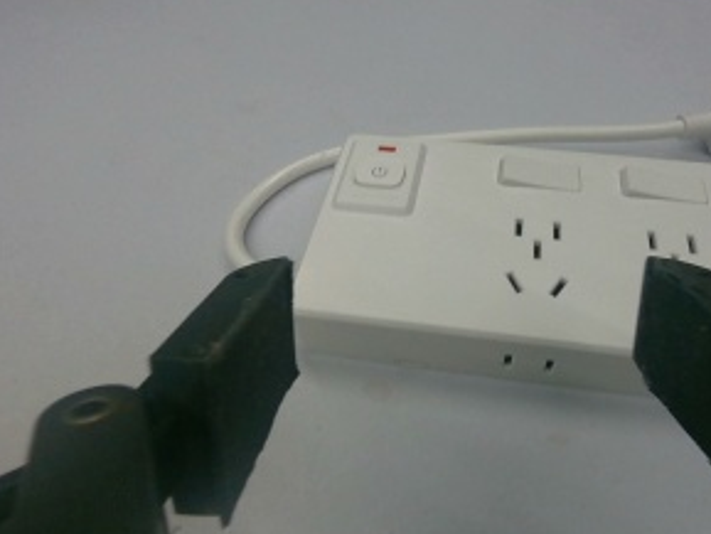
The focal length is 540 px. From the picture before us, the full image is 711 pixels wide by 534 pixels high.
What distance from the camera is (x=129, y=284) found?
216 mm

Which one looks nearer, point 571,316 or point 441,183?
point 571,316

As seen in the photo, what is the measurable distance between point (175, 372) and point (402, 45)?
0.272 meters

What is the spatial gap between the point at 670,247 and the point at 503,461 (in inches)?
3.46

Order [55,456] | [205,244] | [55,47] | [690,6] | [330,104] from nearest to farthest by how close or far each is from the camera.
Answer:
1. [55,456]
2. [205,244]
3. [330,104]
4. [690,6]
5. [55,47]

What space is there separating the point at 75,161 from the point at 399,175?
165 mm

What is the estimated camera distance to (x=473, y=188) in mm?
191

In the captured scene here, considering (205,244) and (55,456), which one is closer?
(55,456)

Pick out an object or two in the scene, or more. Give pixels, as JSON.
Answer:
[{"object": "strip", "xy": [635, 254]}]

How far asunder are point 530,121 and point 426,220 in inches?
3.95

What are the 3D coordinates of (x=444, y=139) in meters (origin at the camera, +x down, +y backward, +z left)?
(-0.055, -0.227, -0.038)

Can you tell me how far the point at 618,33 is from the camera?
284mm

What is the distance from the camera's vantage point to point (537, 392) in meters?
0.167

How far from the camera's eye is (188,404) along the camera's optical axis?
70 mm

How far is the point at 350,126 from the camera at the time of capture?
260 mm

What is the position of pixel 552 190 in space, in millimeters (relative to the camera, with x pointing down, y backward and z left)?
(-28, -186, -71)

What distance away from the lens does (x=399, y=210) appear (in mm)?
187

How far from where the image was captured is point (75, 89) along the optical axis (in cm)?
30.5
